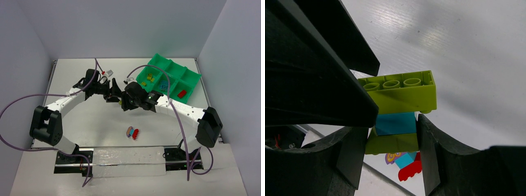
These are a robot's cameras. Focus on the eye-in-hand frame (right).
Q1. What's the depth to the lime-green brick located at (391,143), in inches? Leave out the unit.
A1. 5.2

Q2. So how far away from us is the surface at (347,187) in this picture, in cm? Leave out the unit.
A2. 8.7

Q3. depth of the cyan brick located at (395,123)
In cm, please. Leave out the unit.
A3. 13.0

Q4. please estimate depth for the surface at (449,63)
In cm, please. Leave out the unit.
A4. 25.9

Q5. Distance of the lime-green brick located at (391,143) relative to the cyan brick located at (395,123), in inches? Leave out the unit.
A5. 0.7

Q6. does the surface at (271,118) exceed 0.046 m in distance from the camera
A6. yep

